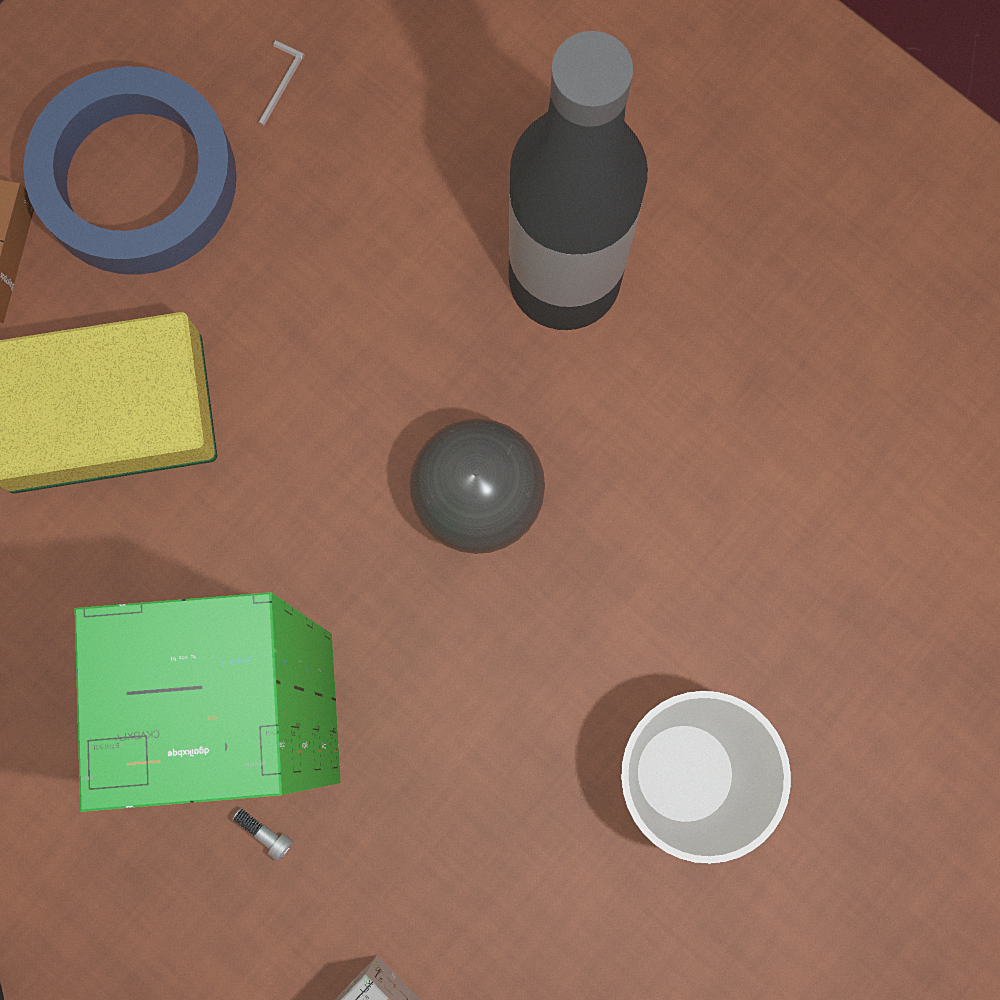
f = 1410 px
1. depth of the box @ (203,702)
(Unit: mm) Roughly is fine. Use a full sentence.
Looking through the camera, the box @ (203,702) is about 518 millimetres away.
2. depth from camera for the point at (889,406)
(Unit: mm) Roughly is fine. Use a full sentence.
From where the picture was taken, the point at (889,406) is about 734 millimetres away.
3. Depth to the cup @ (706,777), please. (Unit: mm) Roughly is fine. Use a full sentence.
From the lens, the cup @ (706,777) is about 697 millimetres away.
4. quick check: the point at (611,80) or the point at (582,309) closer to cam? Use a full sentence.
Of the point at (611,80) and the point at (582,309), the lower depth value goes to the point at (611,80).
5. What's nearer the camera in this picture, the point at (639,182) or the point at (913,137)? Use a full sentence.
Between the point at (639,182) and the point at (913,137), the lens is nearest to the point at (639,182).
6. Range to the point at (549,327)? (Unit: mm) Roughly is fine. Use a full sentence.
The point at (549,327) is at a depth of 741 millimetres.
